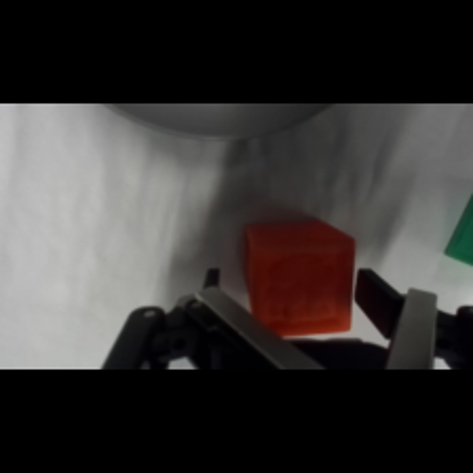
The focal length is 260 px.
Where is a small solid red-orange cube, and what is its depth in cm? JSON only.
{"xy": [298, 277], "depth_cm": 13.8}
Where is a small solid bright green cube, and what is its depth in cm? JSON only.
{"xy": [461, 248], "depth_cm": 17.9}
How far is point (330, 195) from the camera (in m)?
0.176
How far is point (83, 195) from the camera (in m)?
0.172
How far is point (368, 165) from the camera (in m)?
0.172
